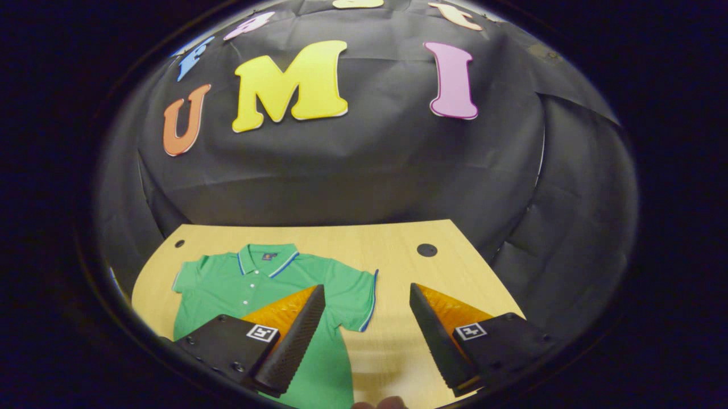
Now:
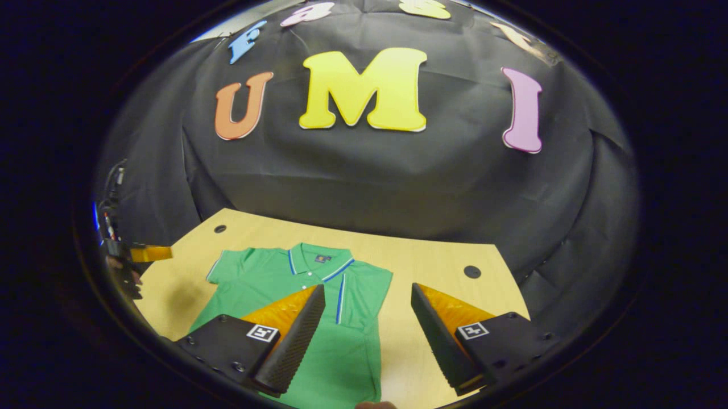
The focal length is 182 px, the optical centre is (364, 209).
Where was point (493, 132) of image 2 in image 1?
[419, 103]
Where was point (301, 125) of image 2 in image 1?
[234, 129]
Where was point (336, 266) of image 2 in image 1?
[282, 261]
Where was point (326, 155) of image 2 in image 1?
[258, 154]
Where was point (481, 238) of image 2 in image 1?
[433, 215]
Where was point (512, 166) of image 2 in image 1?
[448, 135]
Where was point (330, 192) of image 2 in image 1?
[268, 190]
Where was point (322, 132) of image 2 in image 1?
[254, 132]
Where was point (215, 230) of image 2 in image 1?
[175, 246]
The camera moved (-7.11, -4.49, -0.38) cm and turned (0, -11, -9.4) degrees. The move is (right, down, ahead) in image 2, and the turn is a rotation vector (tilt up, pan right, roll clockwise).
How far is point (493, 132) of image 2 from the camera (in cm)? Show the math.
Same point in image 1: (419, 103)
Lens distortion: too large to triangulate
Depth: about 33.9 cm
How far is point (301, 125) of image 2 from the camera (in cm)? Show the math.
Same point in image 1: (234, 129)
Lens distortion: too large to triangulate
Depth: about 43.5 cm
